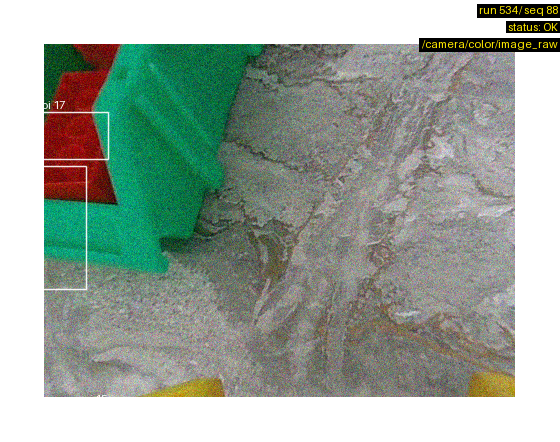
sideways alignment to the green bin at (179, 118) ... left by 66 millimetres
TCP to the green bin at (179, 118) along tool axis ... 104 millimetres
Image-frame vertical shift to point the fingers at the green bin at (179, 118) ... up
